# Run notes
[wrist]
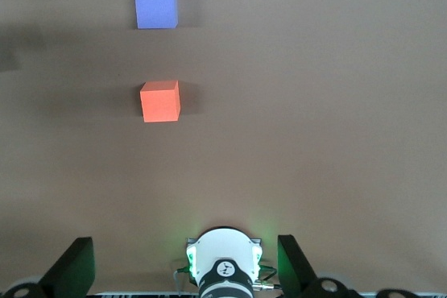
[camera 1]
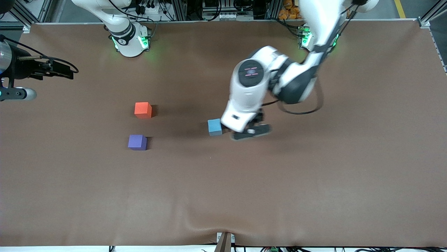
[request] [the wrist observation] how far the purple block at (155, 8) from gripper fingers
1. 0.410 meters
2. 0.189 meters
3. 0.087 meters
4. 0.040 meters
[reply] 1
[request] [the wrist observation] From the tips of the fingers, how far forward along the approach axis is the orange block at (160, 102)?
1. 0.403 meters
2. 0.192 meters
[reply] 1
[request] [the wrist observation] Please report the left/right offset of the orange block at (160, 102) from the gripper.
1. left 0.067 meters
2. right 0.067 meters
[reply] 1
